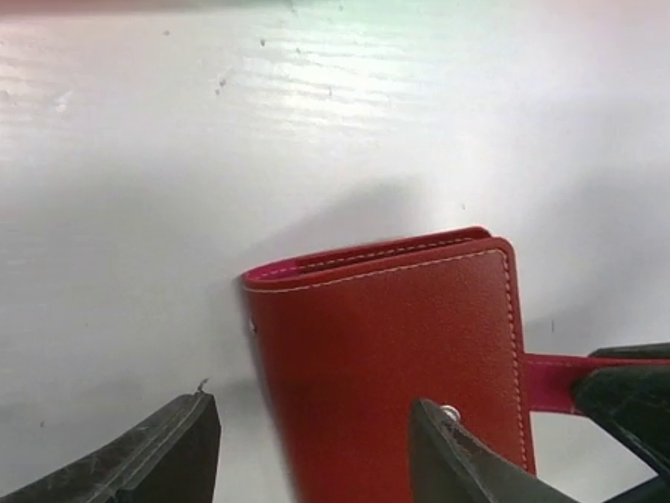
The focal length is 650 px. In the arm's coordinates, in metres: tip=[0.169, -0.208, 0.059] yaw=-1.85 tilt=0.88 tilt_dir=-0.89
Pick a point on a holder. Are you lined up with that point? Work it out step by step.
Holder: pixel (391, 397)
Where the gripper would land if lowered vertically: (213, 362)
Gap right in the image ≈ 0.029 m
Gap up in the image ≈ -0.004 m
Image right, in the arm's axes = (cos(yaw), sin(yaw)) = (cos(-1.85), sin(-1.85)) = (-0.276, -0.961)
Image up, in the arm's axes = (-sin(yaw), cos(yaw)) = (0.961, -0.276)
Move = gap right * image right + gap up * image up = 0.029 * (-0.276, -0.961) + (-0.004) * (0.961, -0.276) = (-0.012, -0.027) m
Goal = tip + move = (0.169, -0.208) + (-0.012, -0.027) = (0.157, -0.235) m
Length of the move = sqrt((-0.012)^2 + (-0.027)^2) = 0.030 m
Lined up (within 0.02 m)? 0.030 >= 0.02, so no
